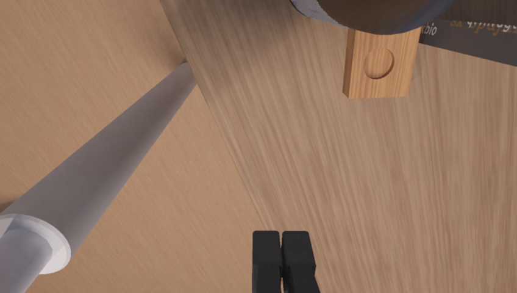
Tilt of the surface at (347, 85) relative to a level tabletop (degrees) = 89°
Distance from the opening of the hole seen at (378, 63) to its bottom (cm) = 0.5 cm
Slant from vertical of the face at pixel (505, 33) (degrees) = 0°
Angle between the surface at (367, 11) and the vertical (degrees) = 28°
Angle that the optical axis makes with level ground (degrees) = 64°
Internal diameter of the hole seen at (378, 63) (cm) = 2.5 cm
